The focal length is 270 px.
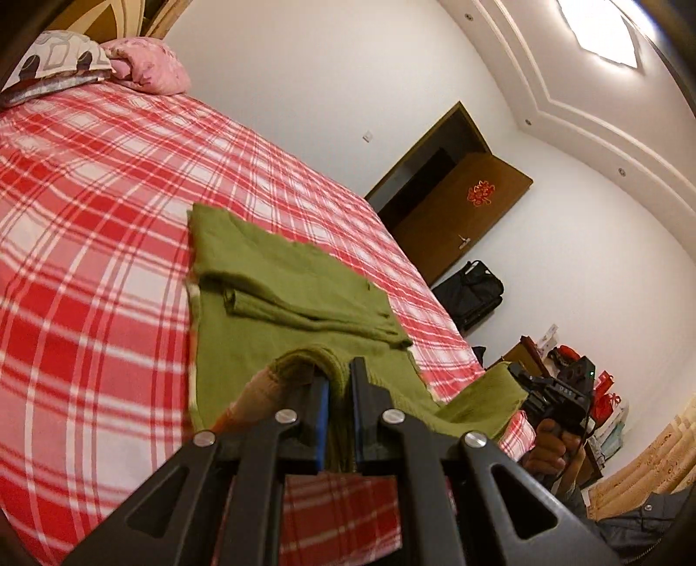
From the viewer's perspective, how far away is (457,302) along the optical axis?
7.635ft

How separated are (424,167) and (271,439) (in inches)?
193.35

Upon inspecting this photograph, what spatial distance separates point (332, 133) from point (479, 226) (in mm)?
1722

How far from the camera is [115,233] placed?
20.9 centimetres

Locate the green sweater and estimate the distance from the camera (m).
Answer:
(278, 305), 0.314 m

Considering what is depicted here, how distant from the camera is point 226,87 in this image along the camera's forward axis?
1.401 m

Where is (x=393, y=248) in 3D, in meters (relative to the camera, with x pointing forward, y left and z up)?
(1.176, -0.243, 0.219)

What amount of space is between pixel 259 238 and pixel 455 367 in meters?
0.567

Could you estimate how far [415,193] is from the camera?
4.177 m

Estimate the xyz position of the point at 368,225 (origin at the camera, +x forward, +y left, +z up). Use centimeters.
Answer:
(116.6, -13.0, 32.0)

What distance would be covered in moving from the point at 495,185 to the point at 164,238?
3.071 metres

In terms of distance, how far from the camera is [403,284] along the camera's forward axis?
87.8 cm

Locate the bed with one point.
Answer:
[87,243]

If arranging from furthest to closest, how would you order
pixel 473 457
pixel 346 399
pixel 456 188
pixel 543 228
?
pixel 456 188 > pixel 543 228 > pixel 346 399 > pixel 473 457

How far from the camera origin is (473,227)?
2476mm

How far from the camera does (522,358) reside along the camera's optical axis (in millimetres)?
1411

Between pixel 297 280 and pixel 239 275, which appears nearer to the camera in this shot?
pixel 239 275

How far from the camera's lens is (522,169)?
2.222 metres

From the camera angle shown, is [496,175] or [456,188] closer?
[496,175]
